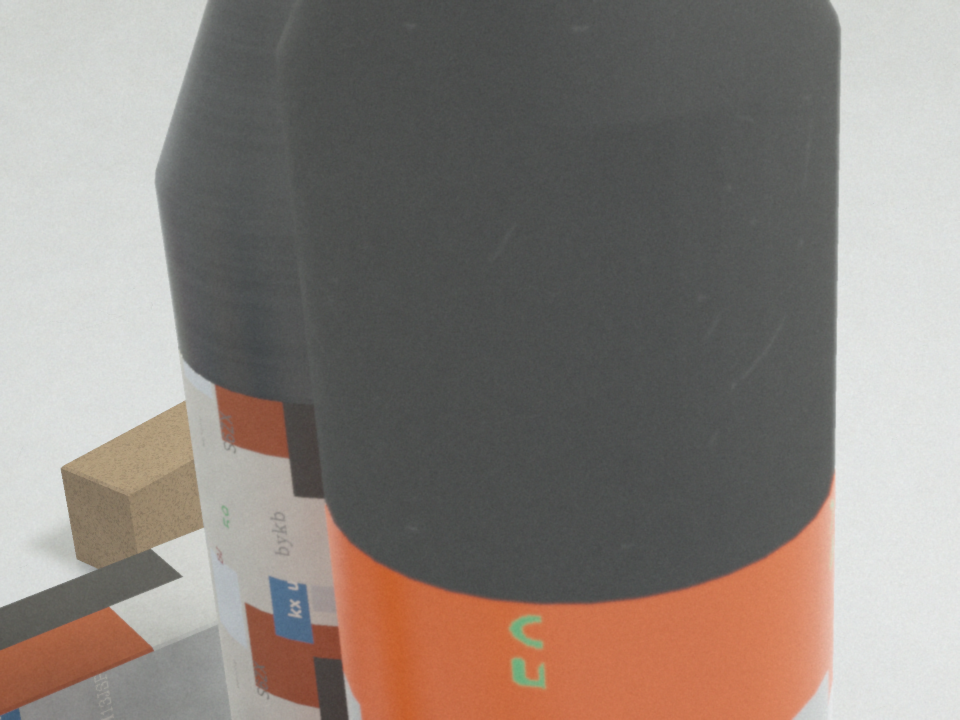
**depth of the point at (339, 691)
Round it. Tell me briefly.**
Somewhere near 42 centimeters.

**Compare the depth of the point at (607, 630) and the point at (278, 692); which is closer to the camera? Answer in a sentence.**
I'd say the point at (607, 630).

**Of the two, the point at (663, 265) and the point at (10, 606), which is closest to the camera? Tell me briefly.**
The point at (663, 265), it seems.

**Checking: how far is the point at (666, 411) from my camera right now? Round it. Tell me briefly.**
30 centimeters from the camera.

